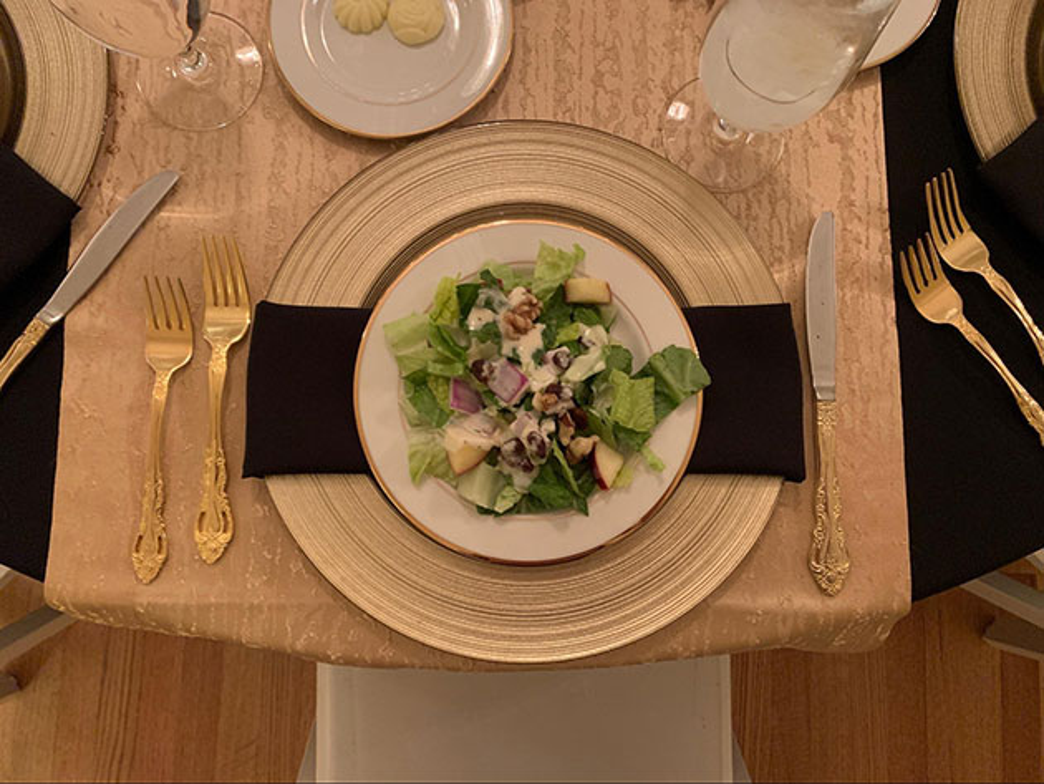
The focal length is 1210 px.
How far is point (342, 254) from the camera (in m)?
0.743
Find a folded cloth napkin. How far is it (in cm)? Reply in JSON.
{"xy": [328, 367], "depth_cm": 73.5}
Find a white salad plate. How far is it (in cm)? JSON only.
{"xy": [630, 330], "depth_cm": 72.9}
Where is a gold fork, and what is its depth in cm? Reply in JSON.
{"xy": [219, 337], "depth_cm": 74.6}
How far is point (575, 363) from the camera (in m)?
0.704
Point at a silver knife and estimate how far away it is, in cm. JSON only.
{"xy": [826, 408], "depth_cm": 74.9}
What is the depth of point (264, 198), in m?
0.769
